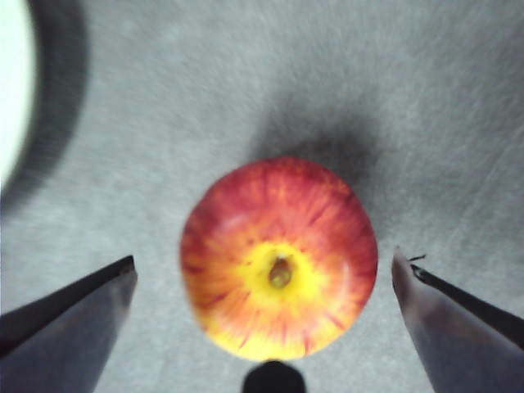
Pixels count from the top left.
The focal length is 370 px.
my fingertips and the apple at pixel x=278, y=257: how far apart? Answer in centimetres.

Around 1.4 centimetres, I'd say.

